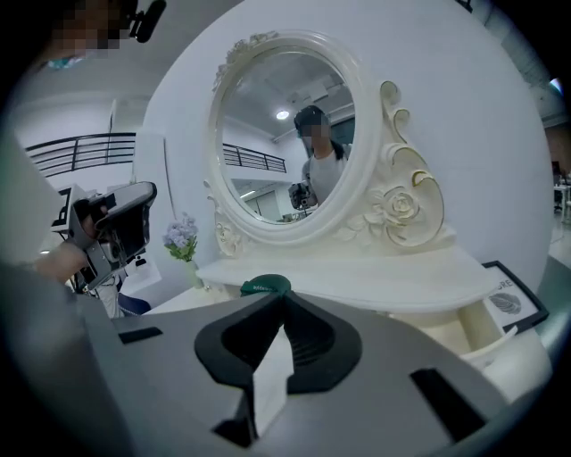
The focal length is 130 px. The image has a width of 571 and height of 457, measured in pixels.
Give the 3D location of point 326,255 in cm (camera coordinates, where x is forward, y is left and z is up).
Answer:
(30.3, -9.3, -7.0)

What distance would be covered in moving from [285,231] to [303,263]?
0.090 metres

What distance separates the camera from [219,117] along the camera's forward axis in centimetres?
39.7

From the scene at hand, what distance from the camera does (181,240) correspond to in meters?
0.398

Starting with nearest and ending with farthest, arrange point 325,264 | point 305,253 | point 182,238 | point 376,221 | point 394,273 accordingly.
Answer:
point 394,273, point 376,221, point 325,264, point 305,253, point 182,238

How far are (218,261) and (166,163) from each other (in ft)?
3.143

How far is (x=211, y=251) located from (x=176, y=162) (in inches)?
24.63

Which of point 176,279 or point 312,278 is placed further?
point 176,279

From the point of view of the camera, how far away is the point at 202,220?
0.607m

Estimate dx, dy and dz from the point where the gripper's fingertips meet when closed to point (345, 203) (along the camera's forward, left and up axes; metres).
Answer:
(0.134, -0.119, 0.094)

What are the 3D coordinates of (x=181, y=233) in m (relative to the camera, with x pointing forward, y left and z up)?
(0.415, 0.378, -0.028)

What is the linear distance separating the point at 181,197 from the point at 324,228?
87.4 centimetres

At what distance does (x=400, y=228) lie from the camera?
204 millimetres

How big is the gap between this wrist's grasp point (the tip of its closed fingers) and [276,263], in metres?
0.270

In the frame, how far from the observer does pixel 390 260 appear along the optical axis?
216 millimetres

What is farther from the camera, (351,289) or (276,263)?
(276,263)

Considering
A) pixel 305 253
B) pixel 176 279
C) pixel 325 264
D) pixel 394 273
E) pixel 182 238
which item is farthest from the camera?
pixel 176 279

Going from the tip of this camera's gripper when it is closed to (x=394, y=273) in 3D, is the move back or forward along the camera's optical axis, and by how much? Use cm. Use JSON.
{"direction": "forward", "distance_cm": 7.0}

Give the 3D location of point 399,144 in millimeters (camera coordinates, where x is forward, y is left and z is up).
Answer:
(170, -194, 140)

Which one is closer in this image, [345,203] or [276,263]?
[345,203]

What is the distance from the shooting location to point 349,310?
0.073 metres

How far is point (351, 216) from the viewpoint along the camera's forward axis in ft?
0.829

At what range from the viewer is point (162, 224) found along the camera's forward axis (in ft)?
2.494

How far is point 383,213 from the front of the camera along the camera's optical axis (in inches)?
8.46

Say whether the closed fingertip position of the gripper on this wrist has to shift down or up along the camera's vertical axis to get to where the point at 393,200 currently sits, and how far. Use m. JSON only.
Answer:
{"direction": "up", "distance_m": 0.096}

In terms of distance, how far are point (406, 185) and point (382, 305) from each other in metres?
0.201

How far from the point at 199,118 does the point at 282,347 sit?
2.752ft
